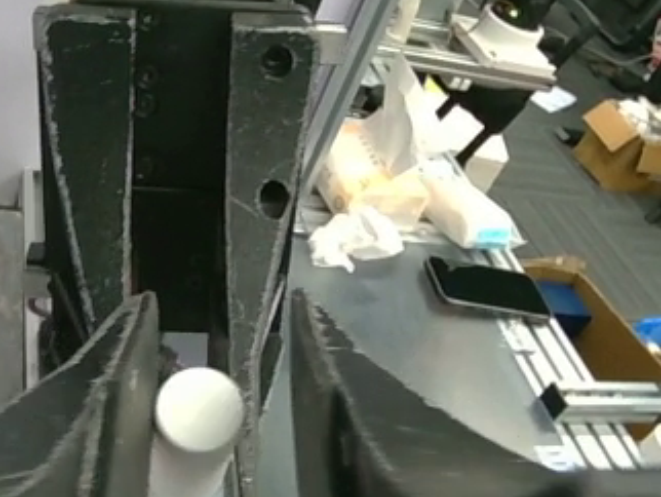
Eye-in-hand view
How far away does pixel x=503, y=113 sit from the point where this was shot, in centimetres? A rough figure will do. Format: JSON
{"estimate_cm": 182}
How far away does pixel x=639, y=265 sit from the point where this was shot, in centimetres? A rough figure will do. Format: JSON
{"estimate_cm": 285}
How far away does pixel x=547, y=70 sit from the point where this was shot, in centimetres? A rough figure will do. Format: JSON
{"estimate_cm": 145}
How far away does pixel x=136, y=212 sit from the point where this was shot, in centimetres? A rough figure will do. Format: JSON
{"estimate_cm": 21}
